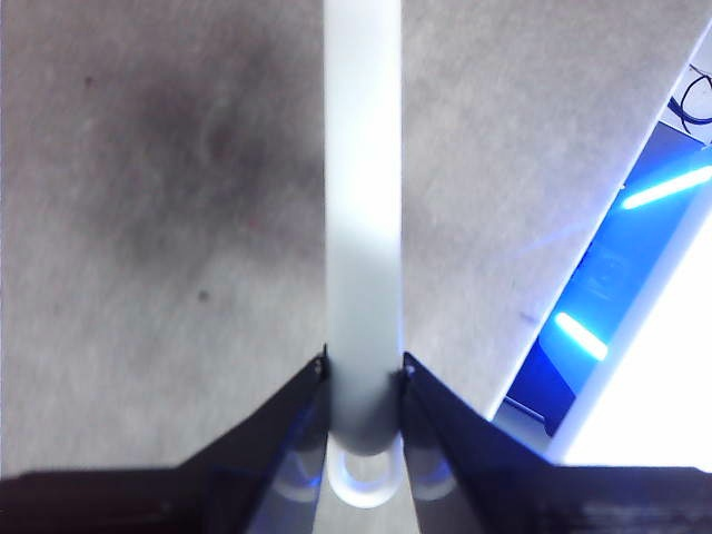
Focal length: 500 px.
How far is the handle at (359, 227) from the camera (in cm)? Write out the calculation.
Physical size ~ 1.7 cm
Edge pixels: (326, 227), (401, 227)
Apparent size = 401 - 326 = 75 px
Depth = focal length * physical size / apparent size = 500 * 1.7 / 75 = 11.3 cm
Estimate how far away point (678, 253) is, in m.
0.24
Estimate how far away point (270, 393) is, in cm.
25.4
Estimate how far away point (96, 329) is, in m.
0.26
